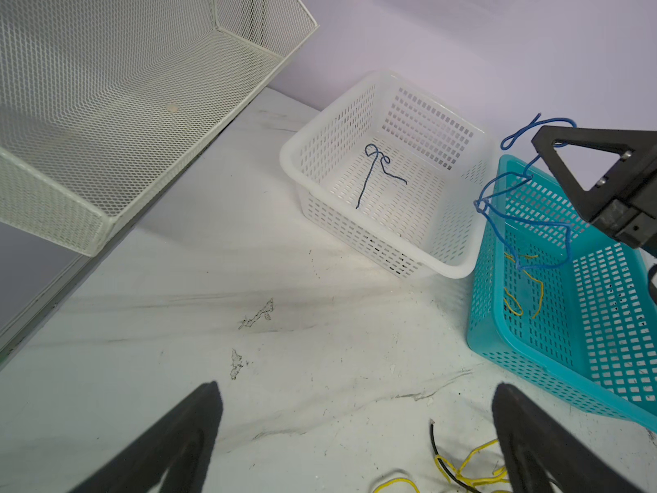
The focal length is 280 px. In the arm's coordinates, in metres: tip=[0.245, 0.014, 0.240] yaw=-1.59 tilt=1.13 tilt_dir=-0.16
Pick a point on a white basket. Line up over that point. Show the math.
White basket: at (414, 226)
Going straight down, the gripper lands at: (288, 445)
Offset right in the image: about 0.165 m
Offset up in the image: about 0.282 m
Image right, in the arm's axes = (cos(yaw), sin(yaw)) = (cos(-1.59), sin(-1.59)) = (-0.019, -1.000)
Image up, in the arm's axes = (-sin(yaw), cos(yaw)) = (1.000, -0.019)
Move = offset right * image right + offset up * image up = 0.165 * (-0.019, -1.000) + 0.282 * (1.000, -0.019) = (0.279, -0.170) m
Target = tip + move = (0.245, 0.014) + (0.279, -0.170) = (0.524, -0.156) m
Length of the move = sqrt(0.279^2 + (-0.170)^2) = 0.327 m
Lined up already (within 0.02 m)? 0.327 >= 0.02, so no
